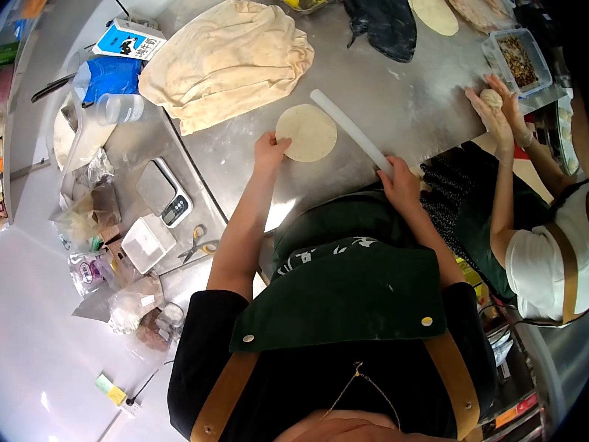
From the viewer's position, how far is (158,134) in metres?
0.544

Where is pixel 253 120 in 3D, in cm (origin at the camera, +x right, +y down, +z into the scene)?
(-9.5, -24.2, 50.2)

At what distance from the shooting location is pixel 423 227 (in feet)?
1.287

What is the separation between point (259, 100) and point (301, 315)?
0.466 m

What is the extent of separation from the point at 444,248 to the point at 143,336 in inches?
43.87

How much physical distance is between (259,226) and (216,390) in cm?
29.5

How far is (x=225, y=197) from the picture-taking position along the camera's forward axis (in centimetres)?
59.0

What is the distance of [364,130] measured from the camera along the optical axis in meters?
0.466

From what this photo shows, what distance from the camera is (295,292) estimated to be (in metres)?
0.250

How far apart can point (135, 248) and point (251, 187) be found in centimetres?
62.0

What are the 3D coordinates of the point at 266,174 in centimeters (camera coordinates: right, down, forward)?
(-5.4, -8.9, 42.4)

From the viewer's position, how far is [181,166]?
57.7cm

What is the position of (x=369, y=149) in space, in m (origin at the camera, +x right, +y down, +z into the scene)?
(0.161, -0.150, 0.445)

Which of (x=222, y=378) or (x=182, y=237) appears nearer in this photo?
(x=222, y=378)

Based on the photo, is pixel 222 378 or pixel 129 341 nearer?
pixel 222 378

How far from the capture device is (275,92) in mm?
449

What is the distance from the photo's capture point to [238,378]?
17.9 cm

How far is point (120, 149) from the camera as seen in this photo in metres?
0.594

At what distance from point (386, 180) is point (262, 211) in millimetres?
266

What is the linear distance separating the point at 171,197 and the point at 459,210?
0.973 meters
